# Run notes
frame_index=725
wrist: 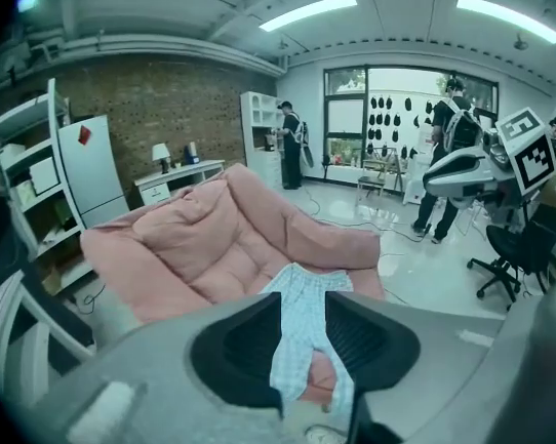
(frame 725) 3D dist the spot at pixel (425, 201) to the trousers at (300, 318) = 189 centimetres
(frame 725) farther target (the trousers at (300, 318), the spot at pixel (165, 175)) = the spot at pixel (165, 175)
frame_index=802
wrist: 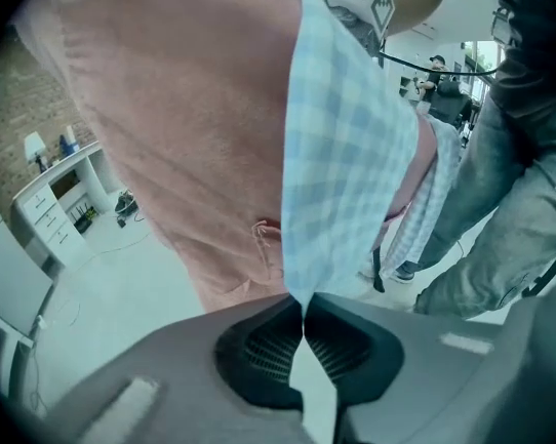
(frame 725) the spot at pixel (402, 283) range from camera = 96 centimetres
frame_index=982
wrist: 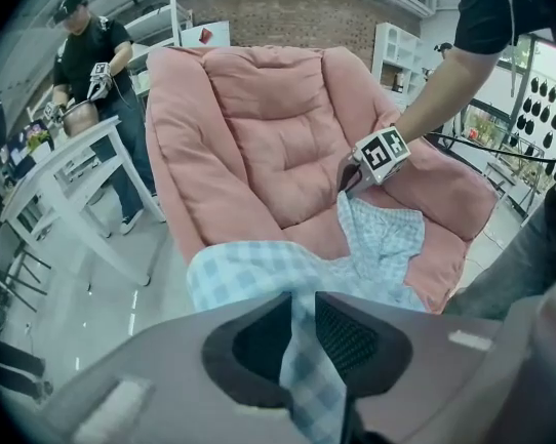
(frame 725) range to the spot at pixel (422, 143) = 169 centimetres
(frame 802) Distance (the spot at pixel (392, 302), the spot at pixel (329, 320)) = 67 centimetres
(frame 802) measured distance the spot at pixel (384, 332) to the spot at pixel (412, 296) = 76 centimetres
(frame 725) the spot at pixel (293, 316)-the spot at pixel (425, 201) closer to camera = the spot at pixel (293, 316)
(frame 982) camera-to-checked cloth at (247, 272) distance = 12 centimetres
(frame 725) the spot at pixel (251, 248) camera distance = 61 centimetres
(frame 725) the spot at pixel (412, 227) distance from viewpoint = 155 centimetres
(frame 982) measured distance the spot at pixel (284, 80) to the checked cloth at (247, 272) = 48 centimetres
